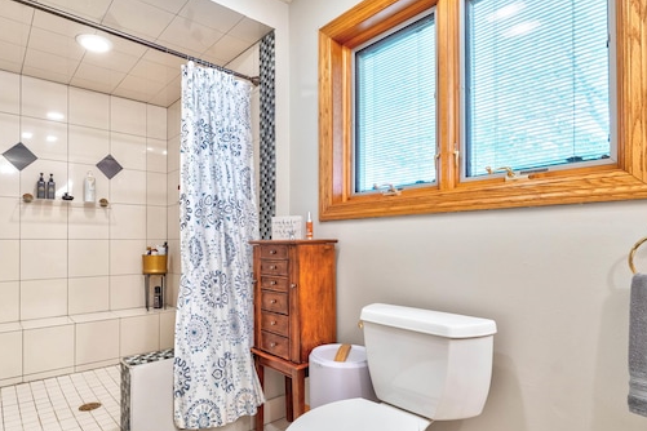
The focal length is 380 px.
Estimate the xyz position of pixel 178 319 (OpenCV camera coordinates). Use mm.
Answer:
(-706, 507, 1768)

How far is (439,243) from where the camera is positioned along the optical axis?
5.29ft

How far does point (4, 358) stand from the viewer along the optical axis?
232 centimetres

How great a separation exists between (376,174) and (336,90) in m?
0.52

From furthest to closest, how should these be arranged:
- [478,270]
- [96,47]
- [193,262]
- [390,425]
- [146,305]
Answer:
[146,305], [96,47], [193,262], [478,270], [390,425]

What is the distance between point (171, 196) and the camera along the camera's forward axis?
11.4ft

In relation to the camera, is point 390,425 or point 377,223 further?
point 377,223

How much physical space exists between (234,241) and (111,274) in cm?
179

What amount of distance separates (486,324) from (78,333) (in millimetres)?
2765

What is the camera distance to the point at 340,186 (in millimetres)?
2085

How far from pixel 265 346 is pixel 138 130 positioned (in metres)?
2.49

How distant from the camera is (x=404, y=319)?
1401mm

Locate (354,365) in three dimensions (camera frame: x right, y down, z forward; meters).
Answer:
(0.13, 0.64, 1.60)

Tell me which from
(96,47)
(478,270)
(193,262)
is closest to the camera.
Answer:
(478,270)

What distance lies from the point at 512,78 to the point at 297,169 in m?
1.13

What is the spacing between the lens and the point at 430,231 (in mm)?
1648

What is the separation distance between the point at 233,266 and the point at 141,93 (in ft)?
6.92

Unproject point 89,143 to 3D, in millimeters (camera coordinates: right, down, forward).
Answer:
(-1980, -603, 3096)

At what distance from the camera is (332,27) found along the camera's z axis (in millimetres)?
2103

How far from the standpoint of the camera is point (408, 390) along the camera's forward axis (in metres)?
1.39

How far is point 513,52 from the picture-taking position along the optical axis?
1607 mm

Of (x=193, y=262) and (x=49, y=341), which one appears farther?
(x=49, y=341)

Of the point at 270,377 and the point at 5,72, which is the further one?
the point at 5,72
